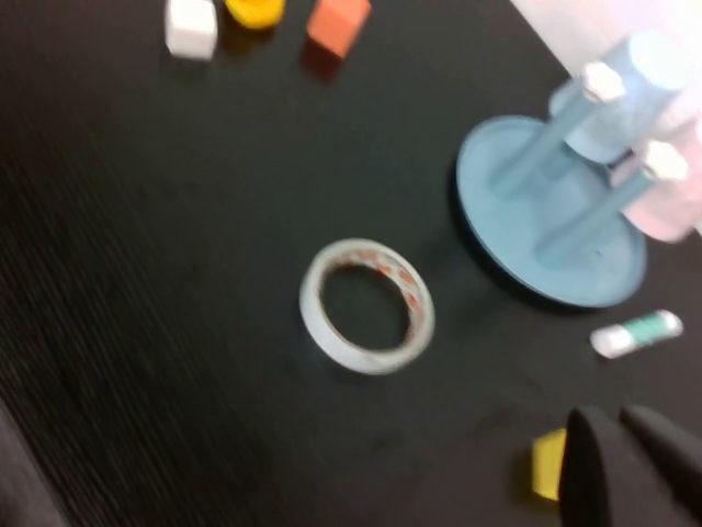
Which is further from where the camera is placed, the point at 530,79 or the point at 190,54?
the point at 530,79

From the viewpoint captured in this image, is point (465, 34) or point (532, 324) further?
point (465, 34)

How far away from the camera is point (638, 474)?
89mm

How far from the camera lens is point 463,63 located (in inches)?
23.73

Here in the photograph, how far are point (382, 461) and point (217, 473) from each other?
0.101m

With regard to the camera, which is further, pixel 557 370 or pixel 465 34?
pixel 465 34

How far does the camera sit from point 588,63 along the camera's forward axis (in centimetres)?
64.3

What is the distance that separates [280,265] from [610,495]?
0.368 meters

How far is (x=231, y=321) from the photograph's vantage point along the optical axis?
0.413 meters

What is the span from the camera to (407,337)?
45.4 cm

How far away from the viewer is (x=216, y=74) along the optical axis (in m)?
0.494

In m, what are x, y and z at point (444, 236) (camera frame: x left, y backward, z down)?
(-0.079, -0.508, -0.027)

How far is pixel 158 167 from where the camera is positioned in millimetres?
442

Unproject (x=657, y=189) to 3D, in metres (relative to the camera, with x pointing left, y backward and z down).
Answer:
(-0.223, -0.473, -0.058)

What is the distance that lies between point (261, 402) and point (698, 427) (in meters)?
0.345

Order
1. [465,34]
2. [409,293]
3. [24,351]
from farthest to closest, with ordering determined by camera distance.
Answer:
[465,34], [409,293], [24,351]

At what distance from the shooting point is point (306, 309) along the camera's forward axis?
42.6 centimetres

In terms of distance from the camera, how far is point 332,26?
536 mm

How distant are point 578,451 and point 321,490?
302 mm

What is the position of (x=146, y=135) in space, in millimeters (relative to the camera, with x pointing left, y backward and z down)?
(132, -449, -92)

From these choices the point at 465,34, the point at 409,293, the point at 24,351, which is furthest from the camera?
the point at 465,34

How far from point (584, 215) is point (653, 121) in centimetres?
8.3

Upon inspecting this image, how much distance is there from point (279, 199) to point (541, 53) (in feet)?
1.127
